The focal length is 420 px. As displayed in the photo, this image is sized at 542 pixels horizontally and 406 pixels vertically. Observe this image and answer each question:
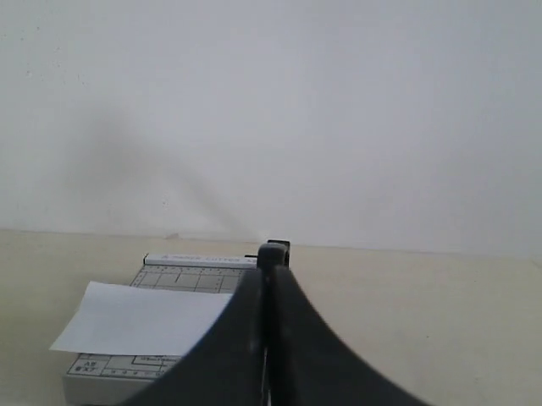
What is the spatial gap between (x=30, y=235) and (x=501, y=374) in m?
0.730

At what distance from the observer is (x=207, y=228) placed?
712mm

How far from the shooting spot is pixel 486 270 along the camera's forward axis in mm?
638

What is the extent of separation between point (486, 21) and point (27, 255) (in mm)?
758

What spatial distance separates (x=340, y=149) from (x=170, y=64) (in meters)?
0.287

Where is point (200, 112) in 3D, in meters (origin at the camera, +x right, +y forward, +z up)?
(-0.108, 0.645, 0.113)

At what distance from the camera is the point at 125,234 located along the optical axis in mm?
730

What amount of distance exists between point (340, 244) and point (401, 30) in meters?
0.340

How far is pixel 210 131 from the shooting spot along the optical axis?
2.145 feet

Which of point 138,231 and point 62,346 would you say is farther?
point 138,231

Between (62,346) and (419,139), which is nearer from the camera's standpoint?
(62,346)

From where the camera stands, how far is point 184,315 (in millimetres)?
453

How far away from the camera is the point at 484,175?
0.638 metres

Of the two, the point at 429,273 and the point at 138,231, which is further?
the point at 138,231

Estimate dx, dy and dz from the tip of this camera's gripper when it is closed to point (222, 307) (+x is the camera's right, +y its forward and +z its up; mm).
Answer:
(-53, 349, -105)

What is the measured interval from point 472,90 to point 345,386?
2.049 ft

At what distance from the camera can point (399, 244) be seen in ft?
2.258

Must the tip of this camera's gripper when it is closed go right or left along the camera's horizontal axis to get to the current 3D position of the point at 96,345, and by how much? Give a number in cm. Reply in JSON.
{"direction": "left", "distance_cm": 16.6}

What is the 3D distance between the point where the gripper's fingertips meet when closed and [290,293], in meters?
0.024

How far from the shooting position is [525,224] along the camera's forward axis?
657 mm

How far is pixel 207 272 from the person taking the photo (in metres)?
0.542

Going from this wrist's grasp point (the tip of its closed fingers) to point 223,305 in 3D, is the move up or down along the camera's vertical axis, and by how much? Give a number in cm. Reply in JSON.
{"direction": "down", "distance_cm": 10.4}

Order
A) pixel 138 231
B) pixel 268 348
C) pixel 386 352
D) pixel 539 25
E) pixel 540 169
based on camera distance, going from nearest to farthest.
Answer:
pixel 268 348
pixel 386 352
pixel 539 25
pixel 540 169
pixel 138 231

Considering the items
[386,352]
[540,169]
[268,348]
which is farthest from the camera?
[540,169]

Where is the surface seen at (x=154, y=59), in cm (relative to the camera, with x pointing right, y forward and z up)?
(-17.2, 62.5, 18.8)

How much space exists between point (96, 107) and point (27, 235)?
10.59 inches

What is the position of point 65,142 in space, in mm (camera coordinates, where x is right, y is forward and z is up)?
(-331, 682, 70)
